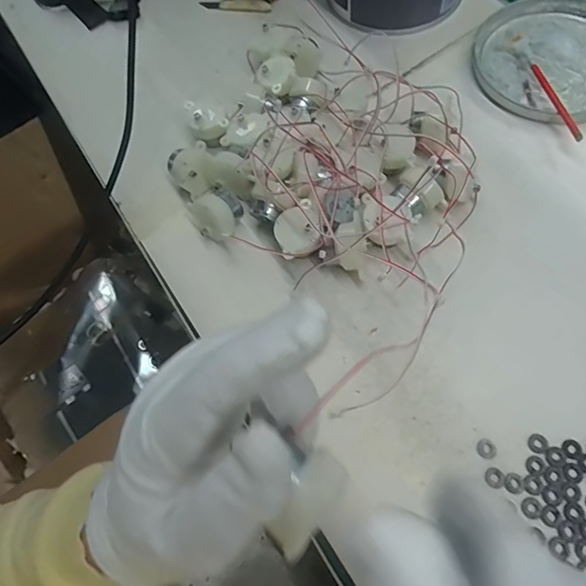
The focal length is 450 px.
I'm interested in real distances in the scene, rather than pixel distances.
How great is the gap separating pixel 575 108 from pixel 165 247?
33.4 cm

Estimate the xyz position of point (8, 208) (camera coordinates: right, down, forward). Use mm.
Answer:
(-393, -117, 624)

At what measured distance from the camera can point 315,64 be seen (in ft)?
1.22

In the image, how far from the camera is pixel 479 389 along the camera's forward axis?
276mm

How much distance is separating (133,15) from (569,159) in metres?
0.42

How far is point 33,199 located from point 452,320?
59.4 cm

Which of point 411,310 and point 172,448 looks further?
point 411,310

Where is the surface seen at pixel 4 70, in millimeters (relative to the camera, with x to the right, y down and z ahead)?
(-772, -597, 1197)

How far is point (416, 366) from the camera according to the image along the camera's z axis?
28.3cm

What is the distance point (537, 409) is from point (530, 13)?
0.34 meters

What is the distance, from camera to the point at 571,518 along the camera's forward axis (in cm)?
24.4

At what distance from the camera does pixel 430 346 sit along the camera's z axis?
286mm

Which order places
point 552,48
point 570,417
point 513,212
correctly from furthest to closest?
1. point 552,48
2. point 513,212
3. point 570,417

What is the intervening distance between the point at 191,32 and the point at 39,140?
28.9 centimetres

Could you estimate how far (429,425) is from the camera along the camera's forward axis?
272 mm

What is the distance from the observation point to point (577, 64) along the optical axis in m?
0.36

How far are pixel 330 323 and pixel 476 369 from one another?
0.10 m

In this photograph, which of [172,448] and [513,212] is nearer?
[172,448]

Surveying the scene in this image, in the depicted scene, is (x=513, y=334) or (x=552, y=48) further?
(x=552, y=48)

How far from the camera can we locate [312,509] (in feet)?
0.47

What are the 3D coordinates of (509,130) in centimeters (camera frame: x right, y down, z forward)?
(16.8, -12.6, 34.1)

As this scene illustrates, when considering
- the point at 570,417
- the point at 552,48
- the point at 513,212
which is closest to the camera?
the point at 570,417

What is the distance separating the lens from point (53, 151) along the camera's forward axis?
1.985 ft
